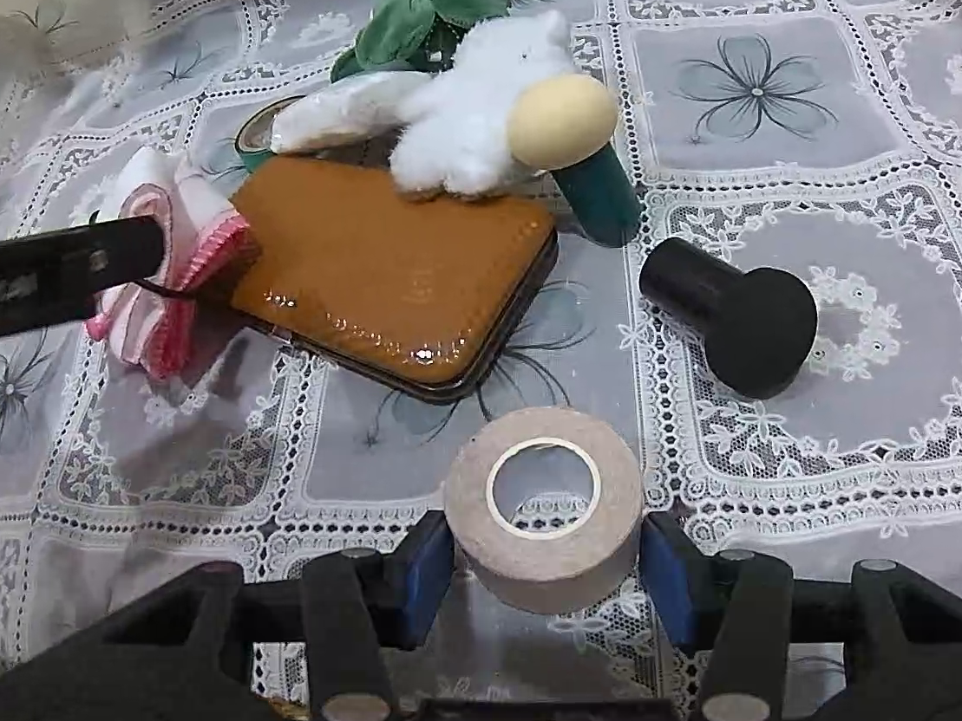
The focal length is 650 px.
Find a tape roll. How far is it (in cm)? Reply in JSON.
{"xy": [565, 568], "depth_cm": 11.4}
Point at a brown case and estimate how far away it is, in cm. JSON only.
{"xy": [410, 291], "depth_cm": 20.5}
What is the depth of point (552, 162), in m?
0.204
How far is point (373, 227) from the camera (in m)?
0.223
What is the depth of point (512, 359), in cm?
20.8
